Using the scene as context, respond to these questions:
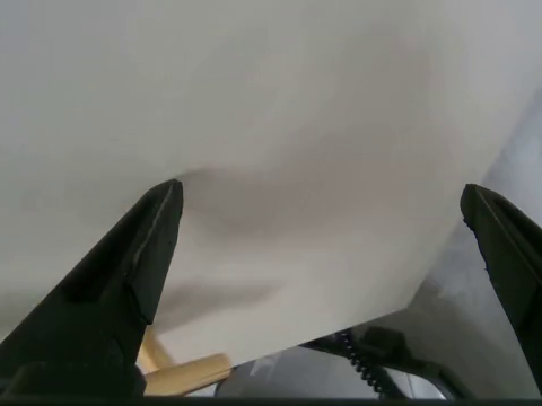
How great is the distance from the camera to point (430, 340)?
1.990 feet

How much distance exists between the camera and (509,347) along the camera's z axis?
54.2cm

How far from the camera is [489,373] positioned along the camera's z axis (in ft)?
1.820

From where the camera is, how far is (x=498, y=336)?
21.70 inches

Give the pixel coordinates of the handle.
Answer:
(182,372)
